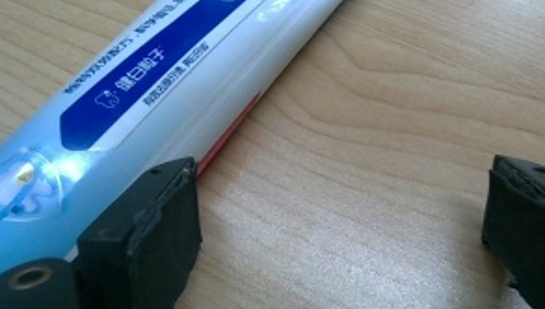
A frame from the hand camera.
Operator: Estimate depth: point (281, 282). Answer in cm. Number only.
Robot: 10.2
Operator: Estimate depth: point (534, 26). Answer in cm. Number only.
Robot: 13.4
Operator: Estimate depth: point (413, 66). Answer in cm. Number only.
Robot: 13.1
Operator: Estimate depth: point (60, 190). Answer in cm. Number only.
Robot: 8.6
